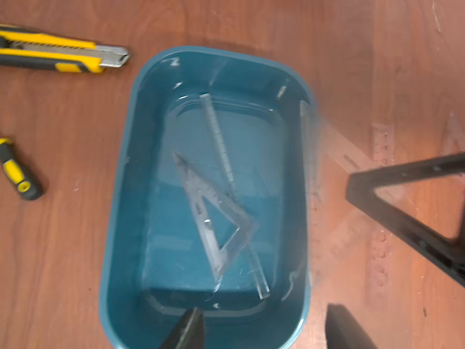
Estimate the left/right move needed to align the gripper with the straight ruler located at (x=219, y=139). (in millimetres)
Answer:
Left: 55 mm
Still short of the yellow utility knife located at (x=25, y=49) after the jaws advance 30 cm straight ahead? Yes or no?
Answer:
No
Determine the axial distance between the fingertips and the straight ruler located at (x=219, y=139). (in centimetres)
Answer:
21 cm
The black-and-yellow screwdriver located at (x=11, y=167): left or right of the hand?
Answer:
Left
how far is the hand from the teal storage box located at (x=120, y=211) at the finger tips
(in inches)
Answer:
6 in
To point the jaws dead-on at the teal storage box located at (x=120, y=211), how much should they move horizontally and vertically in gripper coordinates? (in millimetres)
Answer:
Left: 120 mm and down: 37 mm
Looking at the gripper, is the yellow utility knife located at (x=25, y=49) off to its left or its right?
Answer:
Left
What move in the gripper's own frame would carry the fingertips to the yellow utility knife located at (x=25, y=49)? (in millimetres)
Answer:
Left: 240 mm, up: 69 mm and forward: 212 mm
